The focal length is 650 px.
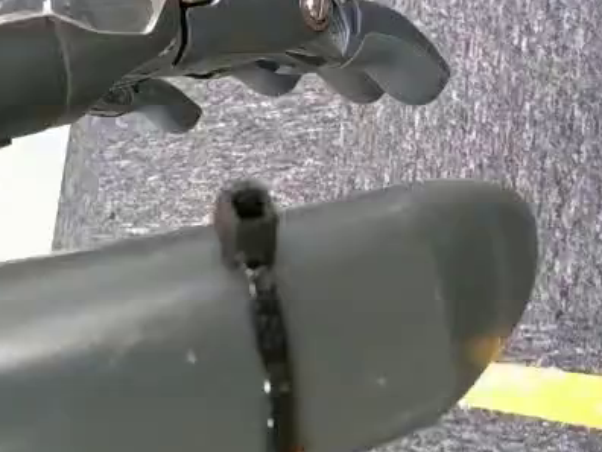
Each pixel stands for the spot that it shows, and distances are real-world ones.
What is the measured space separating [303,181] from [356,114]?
9.8 centimetres

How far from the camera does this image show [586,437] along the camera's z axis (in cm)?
52.6

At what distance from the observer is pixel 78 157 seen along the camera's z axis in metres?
1.063

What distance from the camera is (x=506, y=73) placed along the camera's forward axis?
2.060 feet

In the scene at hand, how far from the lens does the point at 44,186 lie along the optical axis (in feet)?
3.552

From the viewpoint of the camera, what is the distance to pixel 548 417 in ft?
1.796

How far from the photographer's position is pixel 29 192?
107.2 cm

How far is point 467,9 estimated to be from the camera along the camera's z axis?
2.188 feet

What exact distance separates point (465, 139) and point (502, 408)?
0.255m

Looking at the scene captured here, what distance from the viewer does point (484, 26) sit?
0.651 meters

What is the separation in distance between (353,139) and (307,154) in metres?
0.063

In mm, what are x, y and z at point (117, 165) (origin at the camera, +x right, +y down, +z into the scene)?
(-282, -93, 995)

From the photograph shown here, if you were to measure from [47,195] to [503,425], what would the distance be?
82.8 centimetres

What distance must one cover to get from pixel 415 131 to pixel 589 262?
0.220 meters

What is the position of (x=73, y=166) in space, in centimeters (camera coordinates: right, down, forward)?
(-37.6, -9.7, 106.8)

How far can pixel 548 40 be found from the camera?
1.995ft

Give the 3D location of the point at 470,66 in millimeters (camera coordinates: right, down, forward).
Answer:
(166, -156, 653)
